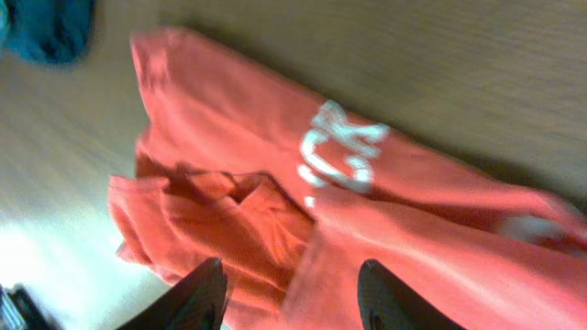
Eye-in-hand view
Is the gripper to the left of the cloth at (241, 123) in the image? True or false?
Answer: false
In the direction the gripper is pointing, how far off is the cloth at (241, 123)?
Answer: 9.9 centimetres
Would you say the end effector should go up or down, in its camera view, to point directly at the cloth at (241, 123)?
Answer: up
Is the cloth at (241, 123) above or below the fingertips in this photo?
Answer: above
